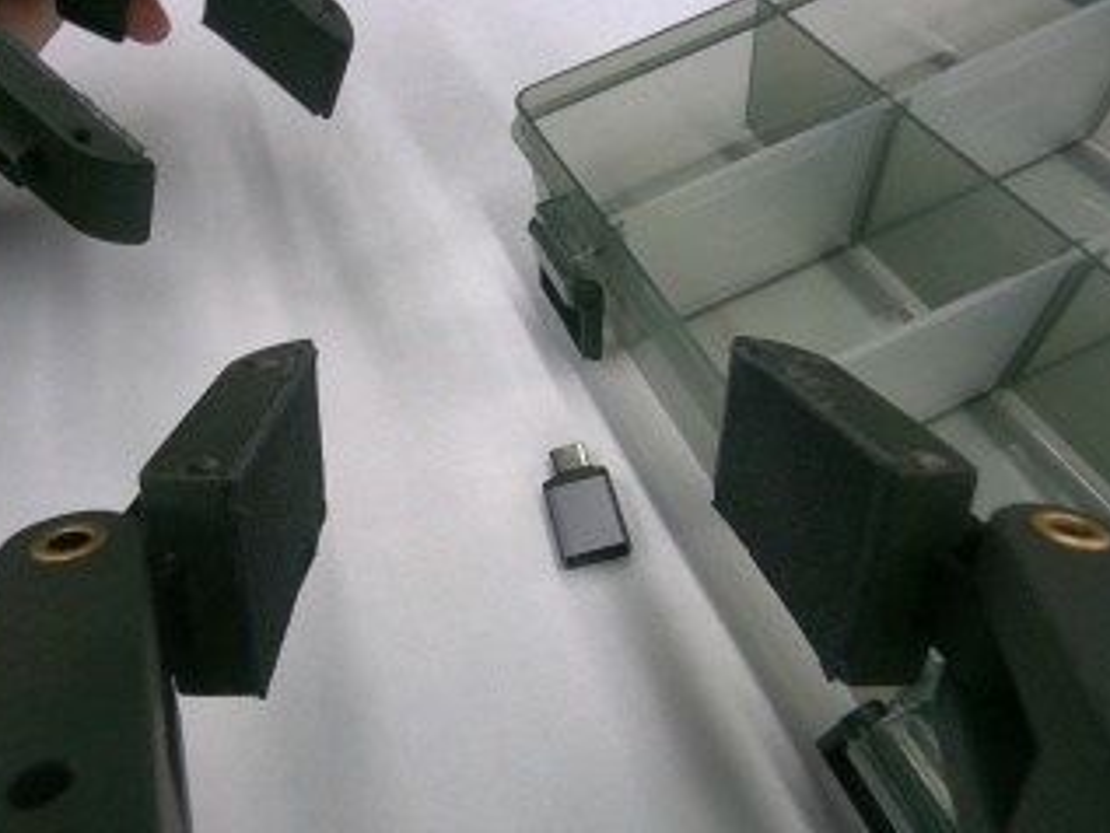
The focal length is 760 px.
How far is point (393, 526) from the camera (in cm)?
17.2
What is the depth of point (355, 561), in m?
0.169
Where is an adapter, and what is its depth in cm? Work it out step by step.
Pixel: (586, 516)
Endpoints: (546, 513), (614, 496)
Apparent span = √((614 − 546)² + (513 − 496)²) = 70 px
Real span ≈ 1.4 cm
Distance from the camera = focal length × real span ÷ apparent span = 760 × 1.4 ÷ 70 = 15.2 cm
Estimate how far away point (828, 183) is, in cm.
16.3
